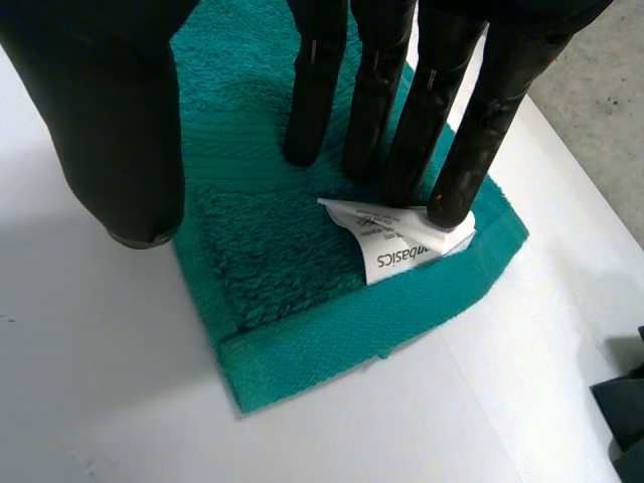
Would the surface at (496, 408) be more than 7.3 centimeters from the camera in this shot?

yep

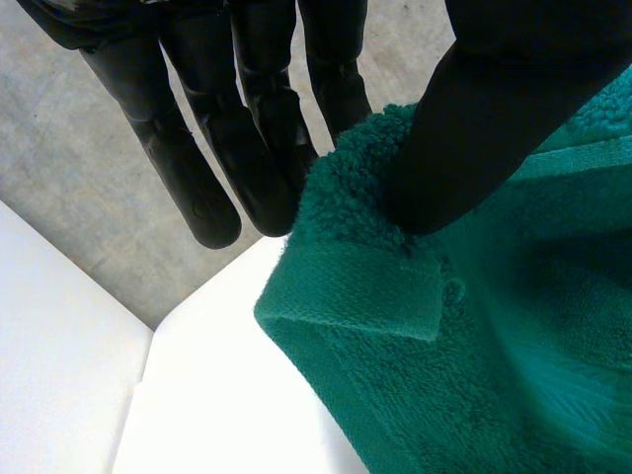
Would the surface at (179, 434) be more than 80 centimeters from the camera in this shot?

nope

